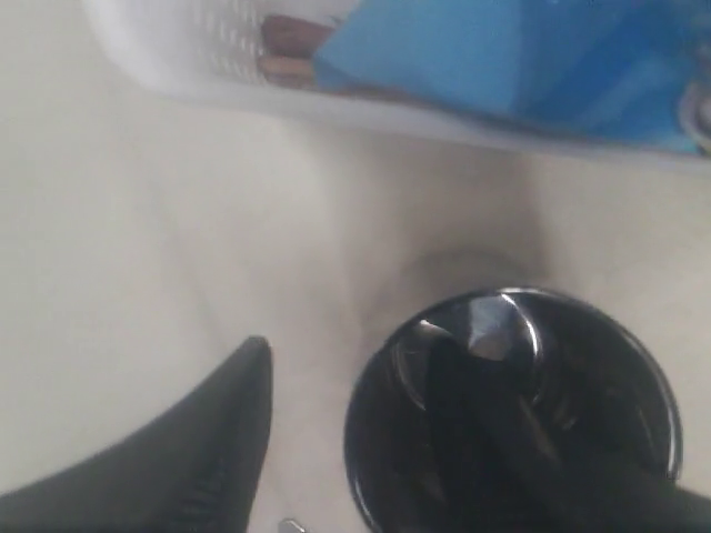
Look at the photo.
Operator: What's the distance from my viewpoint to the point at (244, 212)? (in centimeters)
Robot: Roughly 21.1 centimeters.
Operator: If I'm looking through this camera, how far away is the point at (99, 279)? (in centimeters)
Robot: I'd say 21.7 centimeters.
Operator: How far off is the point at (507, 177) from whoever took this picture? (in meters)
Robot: That's 0.203 meters.
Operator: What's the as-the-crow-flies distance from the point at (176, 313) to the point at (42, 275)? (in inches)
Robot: Just about 2.2 inches.
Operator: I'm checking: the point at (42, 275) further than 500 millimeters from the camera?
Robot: nope
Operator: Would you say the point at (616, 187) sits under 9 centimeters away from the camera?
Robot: nope
